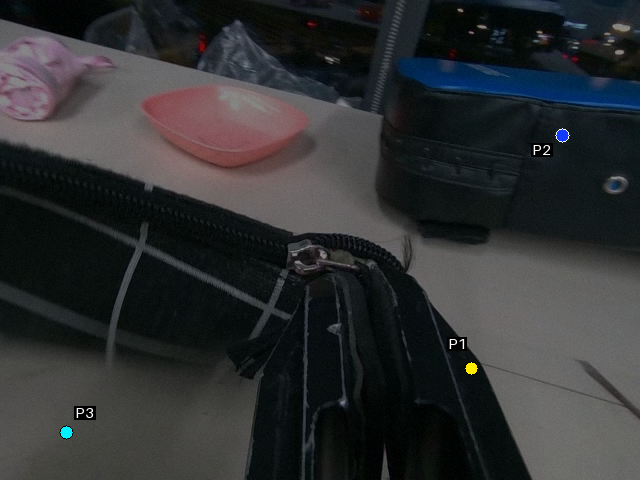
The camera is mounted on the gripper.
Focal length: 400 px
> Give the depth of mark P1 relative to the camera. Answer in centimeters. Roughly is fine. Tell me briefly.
From the viewpoint of this photo, mark P1 is 6 cm away.
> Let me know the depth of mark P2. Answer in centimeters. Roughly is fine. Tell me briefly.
The depth of mark P2 is 26 cm.
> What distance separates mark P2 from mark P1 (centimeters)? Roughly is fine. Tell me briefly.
Straight-line distance, mark P2 to mark P1: 26 cm.
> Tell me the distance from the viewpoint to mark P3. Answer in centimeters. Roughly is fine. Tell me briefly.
Relative to the camera, mark P3 sits at a depth of 16 cm.
